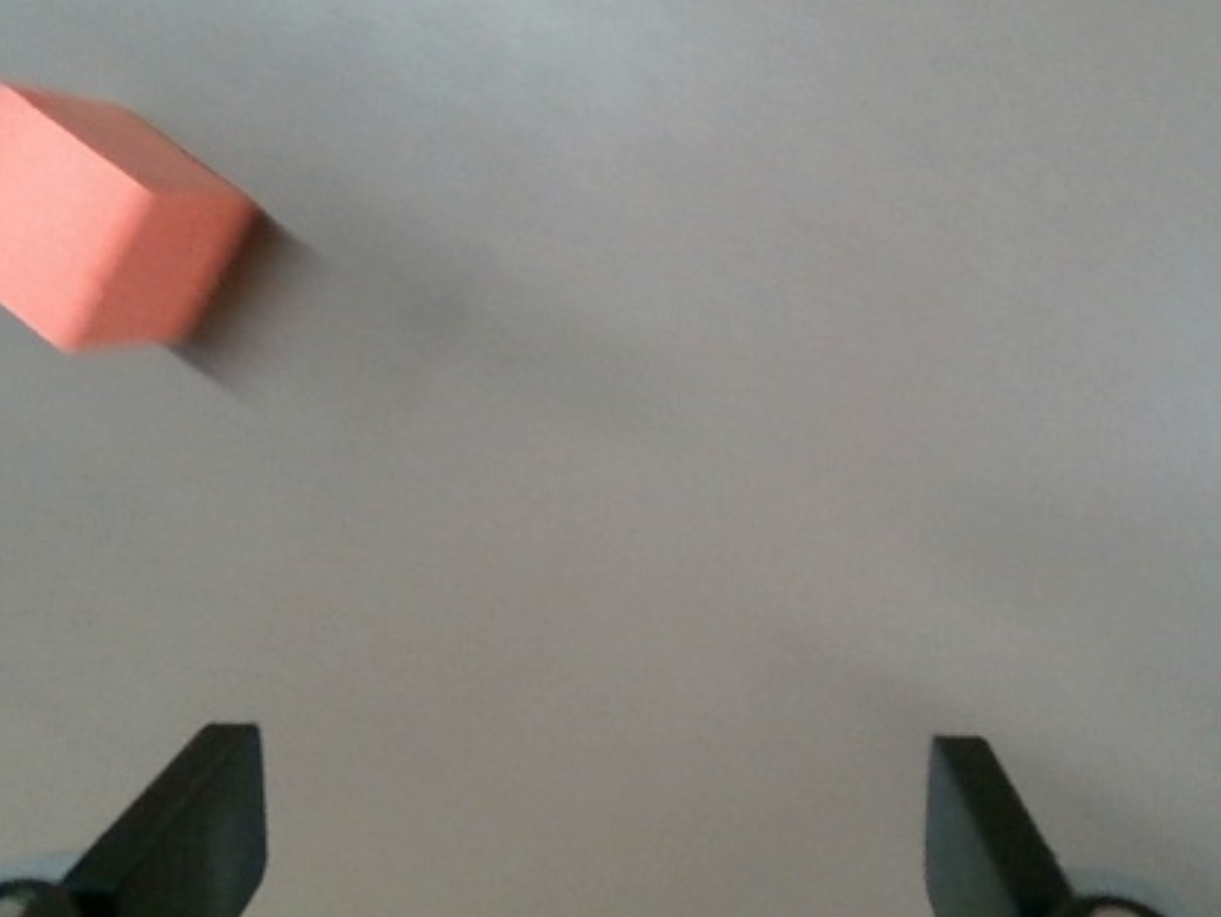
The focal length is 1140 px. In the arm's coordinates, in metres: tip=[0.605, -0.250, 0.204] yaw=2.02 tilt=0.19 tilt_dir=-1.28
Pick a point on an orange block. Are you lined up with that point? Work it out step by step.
Orange block: pixel (65, 208)
Going straight down, the gripper lands at: (758, 517)
Offset right in the picture ≈ -0.205 m
Offset up in the picture ≈ 0.103 m
Picture right, in the arm's axes = (cos(yaw), sin(yaw)) = (cos(2.02), sin(2.02)) = (-0.434, 0.901)
Picture up, in the arm's axes = (-sin(yaw), cos(yaw)) = (-0.901, -0.434)
Move = offset right × picture right + offset up × picture up = -0.205 × (-0.434, 0.901) + 0.103 × (-0.901, -0.434) = (-0.004, -0.229) m
New position = tip + move = (0.605, -0.250) + (-0.004, -0.229) = (0.601, -0.479) m
Length of the move = √((-0.004)² + (-0.229)²) = 0.229 m
Lined up (within 0.02 m)? 0.229 ≥ 0.02, so no
